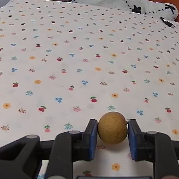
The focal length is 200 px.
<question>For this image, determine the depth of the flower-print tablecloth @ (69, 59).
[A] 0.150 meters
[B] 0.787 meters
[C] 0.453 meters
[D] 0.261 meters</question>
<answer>D</answer>
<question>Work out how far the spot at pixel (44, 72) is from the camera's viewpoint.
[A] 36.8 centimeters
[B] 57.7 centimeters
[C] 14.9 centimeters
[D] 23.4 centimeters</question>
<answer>D</answer>
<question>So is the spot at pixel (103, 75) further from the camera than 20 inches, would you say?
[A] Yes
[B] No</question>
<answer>B</answer>
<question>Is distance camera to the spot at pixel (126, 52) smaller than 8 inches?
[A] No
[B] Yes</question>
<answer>A</answer>
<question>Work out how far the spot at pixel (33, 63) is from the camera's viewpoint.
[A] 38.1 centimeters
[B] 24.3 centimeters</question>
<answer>B</answer>
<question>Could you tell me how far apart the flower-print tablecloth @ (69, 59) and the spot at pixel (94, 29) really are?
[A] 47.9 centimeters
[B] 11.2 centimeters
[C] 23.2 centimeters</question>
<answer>B</answer>
